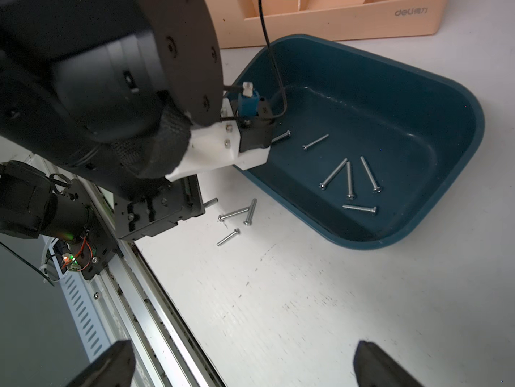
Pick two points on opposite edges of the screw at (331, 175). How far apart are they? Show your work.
Physical size ≈ 4.4 cm
Edges: (320, 188), (347, 160)
Size in the image = √((347 − 320)² + (188 − 160)²) = 39 px
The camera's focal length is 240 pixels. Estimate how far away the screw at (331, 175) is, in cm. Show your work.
Depth = focal length × physical size ÷ size in the image = 240 × 4.4 ÷ 39 = 27.1 cm
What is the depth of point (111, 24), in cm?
8.8
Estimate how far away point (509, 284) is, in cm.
20.4
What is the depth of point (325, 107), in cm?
31.9
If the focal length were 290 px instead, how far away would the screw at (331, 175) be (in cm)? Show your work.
Depth = focal length × physical size ÷ size in the image = 290 × 4.4 ÷ 39 = 32.7 cm
